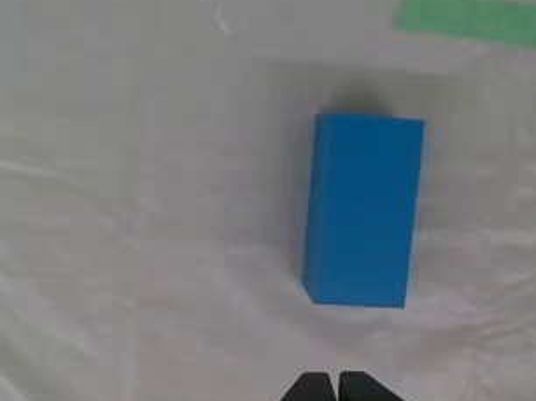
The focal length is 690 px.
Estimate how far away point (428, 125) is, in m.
0.316
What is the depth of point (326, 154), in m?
0.286
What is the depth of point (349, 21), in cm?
30.4
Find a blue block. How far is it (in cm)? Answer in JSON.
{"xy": [366, 154], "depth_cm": 28.3}
